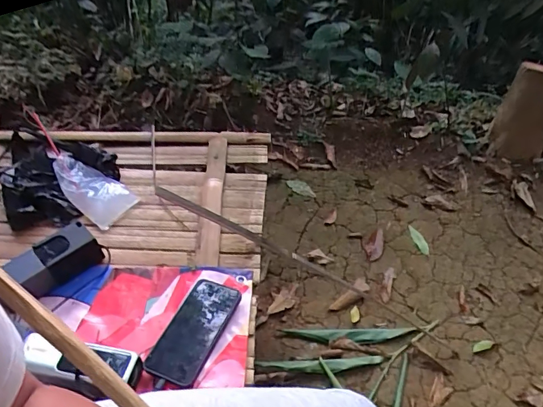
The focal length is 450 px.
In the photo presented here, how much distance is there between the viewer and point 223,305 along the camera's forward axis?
67.4cm

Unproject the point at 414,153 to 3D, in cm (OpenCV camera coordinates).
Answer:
(54.9, -19.3, 170.7)

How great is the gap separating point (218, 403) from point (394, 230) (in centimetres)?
107.8

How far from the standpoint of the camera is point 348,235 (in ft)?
4.645

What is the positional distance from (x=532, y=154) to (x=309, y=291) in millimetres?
1062

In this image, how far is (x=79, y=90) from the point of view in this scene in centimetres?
210.8

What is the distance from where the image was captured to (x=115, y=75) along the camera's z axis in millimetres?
2142

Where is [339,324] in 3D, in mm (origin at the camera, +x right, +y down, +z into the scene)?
(183, 324, 1194)

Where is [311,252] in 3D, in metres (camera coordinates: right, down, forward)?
(0.123, 0.147, 1.351)

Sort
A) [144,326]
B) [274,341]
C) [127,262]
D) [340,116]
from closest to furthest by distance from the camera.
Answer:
[144,326]
[127,262]
[274,341]
[340,116]

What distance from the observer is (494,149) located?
64.89 inches

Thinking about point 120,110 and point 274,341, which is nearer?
point 274,341

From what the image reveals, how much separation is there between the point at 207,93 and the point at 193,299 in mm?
1364

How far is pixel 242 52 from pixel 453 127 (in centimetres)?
102.0

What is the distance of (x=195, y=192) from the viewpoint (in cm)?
87.7

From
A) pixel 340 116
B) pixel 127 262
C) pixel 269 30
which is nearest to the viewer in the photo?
pixel 127 262

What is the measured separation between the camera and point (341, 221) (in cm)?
145.5

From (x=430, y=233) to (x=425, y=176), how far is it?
285 millimetres

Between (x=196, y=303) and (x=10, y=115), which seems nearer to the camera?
(x=196, y=303)

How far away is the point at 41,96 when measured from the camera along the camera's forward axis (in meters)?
1.883

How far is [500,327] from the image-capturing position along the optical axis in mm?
1181

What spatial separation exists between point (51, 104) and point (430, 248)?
1.628 metres
